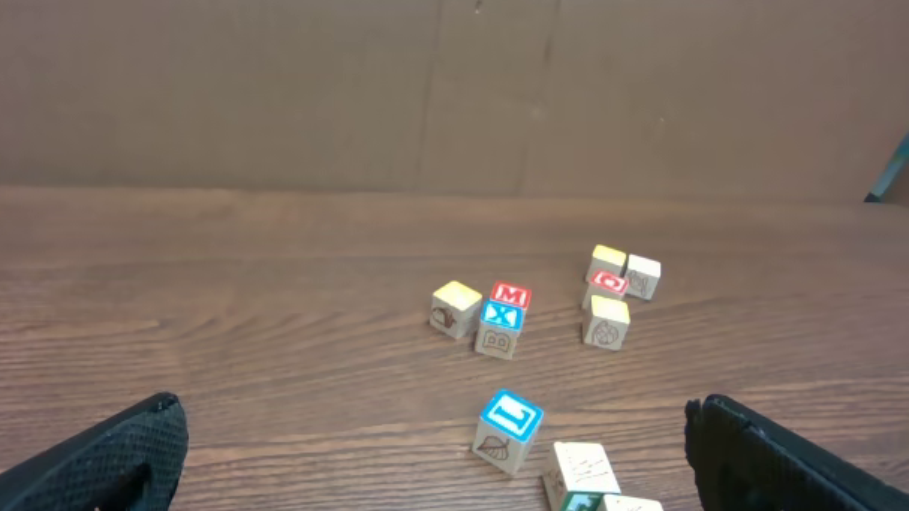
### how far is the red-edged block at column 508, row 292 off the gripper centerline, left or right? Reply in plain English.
Centering the tool tip on the red-edged block at column 508, row 292 calls for a sideways translation of 6 centimeters to the right.

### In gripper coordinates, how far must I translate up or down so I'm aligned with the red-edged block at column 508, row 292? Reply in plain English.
For the arm to point straight at the red-edged block at column 508, row 292, its up/down shift in gripper coordinates is 14 centimeters down.

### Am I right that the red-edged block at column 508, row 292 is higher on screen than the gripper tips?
Yes.

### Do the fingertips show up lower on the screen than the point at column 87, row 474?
No.

